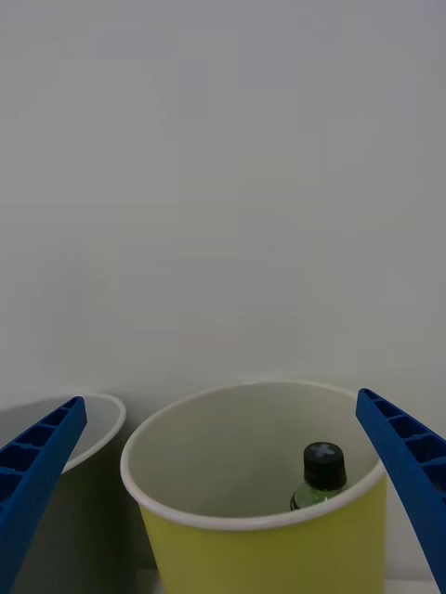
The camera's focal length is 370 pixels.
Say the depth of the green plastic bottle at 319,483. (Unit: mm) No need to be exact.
254 mm from the camera.
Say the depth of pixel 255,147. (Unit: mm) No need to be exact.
339 mm from the camera.
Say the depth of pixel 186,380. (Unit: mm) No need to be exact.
391 mm from the camera.
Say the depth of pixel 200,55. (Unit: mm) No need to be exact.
334 mm from the camera.
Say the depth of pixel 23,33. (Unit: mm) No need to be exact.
360 mm from the camera.
